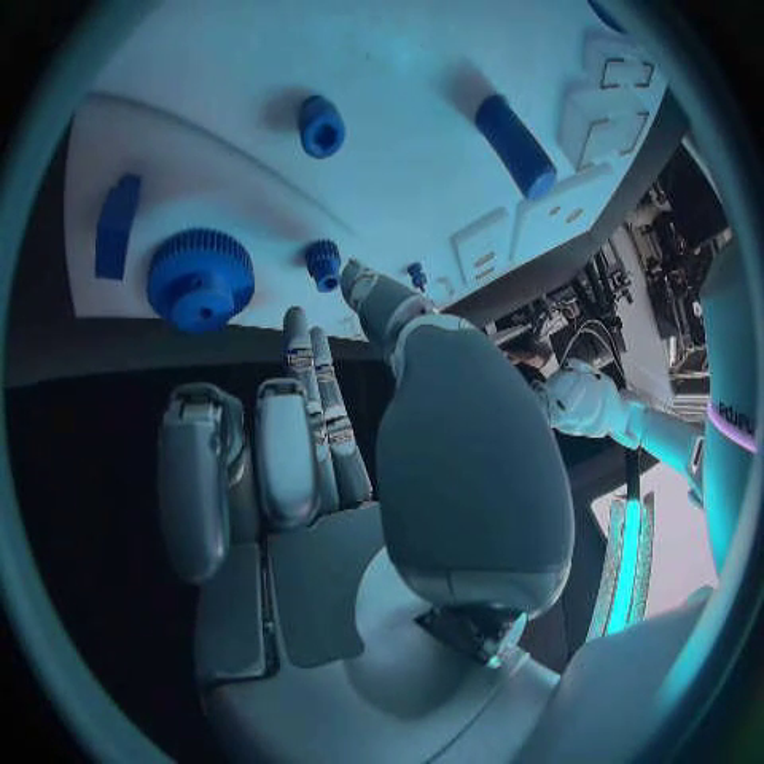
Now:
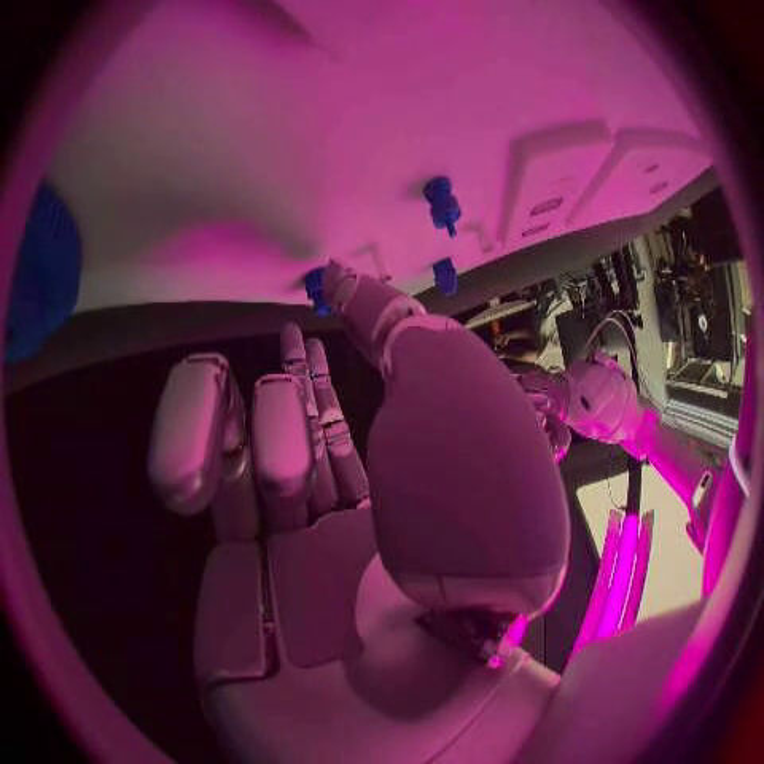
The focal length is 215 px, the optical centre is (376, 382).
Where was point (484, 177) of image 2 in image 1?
[439, 256]
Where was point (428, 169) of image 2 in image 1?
[408, 260]
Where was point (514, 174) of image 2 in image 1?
[456, 250]
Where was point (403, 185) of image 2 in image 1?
[396, 269]
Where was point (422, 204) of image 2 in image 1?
[407, 275]
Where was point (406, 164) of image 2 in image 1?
[397, 261]
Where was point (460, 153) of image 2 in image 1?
[423, 250]
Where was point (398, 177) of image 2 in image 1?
[394, 266]
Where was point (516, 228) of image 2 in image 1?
[470, 275]
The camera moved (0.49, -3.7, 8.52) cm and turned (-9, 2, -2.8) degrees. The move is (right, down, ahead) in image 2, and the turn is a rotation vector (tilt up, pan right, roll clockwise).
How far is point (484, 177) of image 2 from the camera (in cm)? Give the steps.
Same point in image 1: (439, 256)
Lens distortion: too large to triangulate
Estimated depth ≈ 7.7 cm
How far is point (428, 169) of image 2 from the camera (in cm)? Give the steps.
Same point in image 1: (408, 260)
Lens distortion: too large to triangulate
Estimated depth ≈ 6.9 cm
